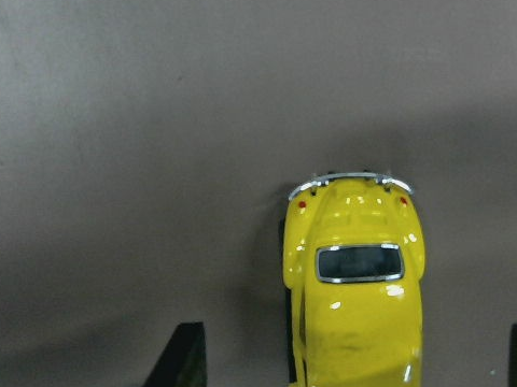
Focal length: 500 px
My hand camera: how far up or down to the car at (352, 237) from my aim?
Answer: 3.3 cm up.
